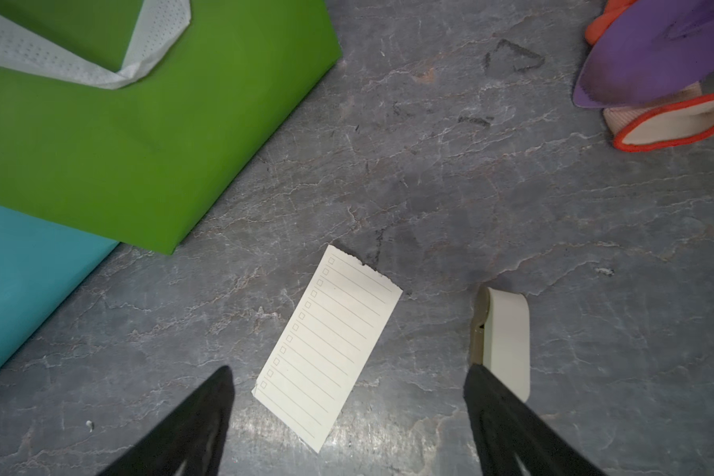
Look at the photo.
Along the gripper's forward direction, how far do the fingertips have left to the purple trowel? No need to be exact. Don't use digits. eighteen centimetres
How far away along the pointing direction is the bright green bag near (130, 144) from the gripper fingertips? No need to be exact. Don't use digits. eleven centimetres
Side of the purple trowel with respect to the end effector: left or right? right
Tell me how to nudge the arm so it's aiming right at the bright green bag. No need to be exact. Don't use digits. left: fourteen centimetres, up: six centimetres
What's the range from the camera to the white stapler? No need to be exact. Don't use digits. seventeen centimetres
